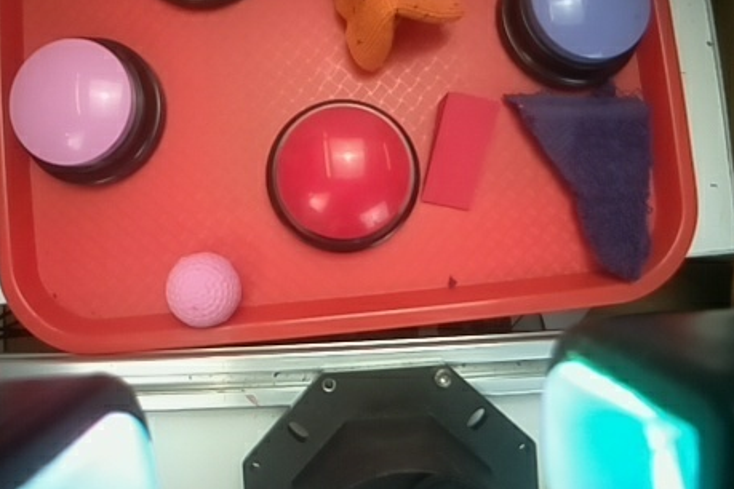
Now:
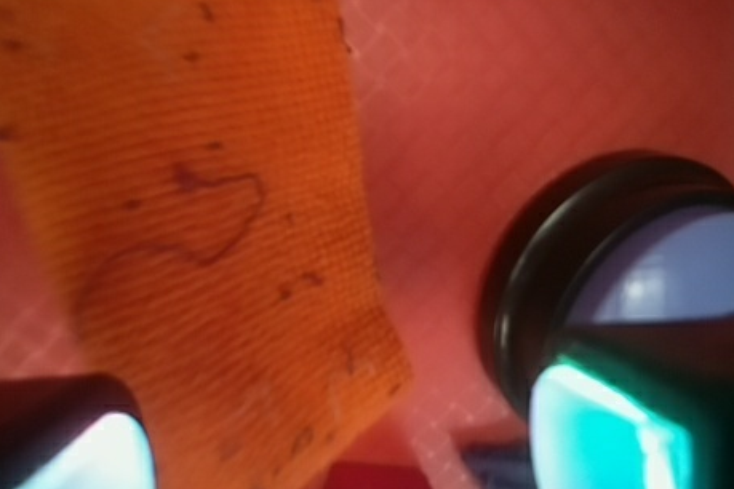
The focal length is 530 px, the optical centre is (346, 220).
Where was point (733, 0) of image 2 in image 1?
out of view
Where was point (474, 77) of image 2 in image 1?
out of view
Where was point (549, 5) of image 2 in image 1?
out of view
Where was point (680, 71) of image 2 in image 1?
out of view
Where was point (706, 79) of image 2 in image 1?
out of view
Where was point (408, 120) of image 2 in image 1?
out of view
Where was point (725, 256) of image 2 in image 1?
out of view
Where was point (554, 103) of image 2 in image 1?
out of view
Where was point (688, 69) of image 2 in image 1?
out of view
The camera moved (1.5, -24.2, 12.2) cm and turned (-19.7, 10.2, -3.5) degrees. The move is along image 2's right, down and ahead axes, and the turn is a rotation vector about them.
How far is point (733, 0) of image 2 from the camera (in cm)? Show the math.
Match in image 1: out of view, so can't triangulate
Estimated depth ≈ 13.6 cm
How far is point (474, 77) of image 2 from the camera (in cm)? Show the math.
Match in image 1: out of view, so can't triangulate
Estimated depth ≈ 13.1 cm
